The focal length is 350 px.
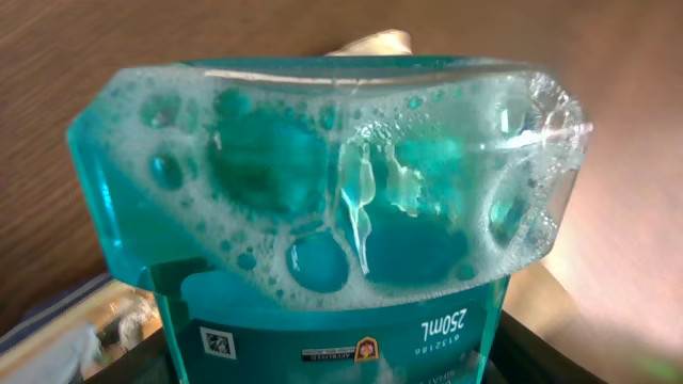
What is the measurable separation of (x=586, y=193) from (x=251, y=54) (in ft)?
1.035

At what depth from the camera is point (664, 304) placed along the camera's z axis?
1.122 feet

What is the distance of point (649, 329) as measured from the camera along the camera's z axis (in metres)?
0.329

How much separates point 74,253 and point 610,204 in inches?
16.81

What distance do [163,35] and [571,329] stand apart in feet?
1.239

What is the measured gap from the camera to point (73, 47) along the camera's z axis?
18.6 cm

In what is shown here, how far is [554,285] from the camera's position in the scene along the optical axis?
0.292 metres

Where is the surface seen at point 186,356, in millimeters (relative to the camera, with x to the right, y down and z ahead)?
(-28, 29, 60)

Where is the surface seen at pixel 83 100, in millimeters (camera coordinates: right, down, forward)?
(-140, -50, 185)

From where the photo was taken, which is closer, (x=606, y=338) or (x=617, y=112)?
(x=606, y=338)

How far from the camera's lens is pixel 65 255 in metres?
0.174

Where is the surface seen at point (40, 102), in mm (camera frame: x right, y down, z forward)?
(-157, -47, 178)

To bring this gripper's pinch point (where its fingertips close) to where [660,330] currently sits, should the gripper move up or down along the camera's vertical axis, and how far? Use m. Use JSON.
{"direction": "down", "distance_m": 0.100}

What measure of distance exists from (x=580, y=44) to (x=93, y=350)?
453 mm

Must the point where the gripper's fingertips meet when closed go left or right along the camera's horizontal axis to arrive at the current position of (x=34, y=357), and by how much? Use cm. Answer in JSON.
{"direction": "left", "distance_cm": 11.9}

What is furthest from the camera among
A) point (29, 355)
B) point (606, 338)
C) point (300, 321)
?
point (606, 338)

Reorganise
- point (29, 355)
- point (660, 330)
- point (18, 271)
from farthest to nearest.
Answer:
point (660, 330) → point (18, 271) → point (29, 355)

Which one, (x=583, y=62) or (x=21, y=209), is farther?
(x=583, y=62)

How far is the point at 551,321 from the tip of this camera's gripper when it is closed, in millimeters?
269

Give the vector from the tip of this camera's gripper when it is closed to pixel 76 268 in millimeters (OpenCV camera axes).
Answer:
(-135, 5, 80)

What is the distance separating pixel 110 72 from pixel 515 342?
227 millimetres

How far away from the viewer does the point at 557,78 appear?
0.325 metres

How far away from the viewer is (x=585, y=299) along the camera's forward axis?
0.303m

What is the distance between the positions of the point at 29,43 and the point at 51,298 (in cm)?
13.2

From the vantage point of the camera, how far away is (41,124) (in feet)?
0.580

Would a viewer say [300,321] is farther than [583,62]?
No

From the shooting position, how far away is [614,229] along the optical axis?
1.077 feet
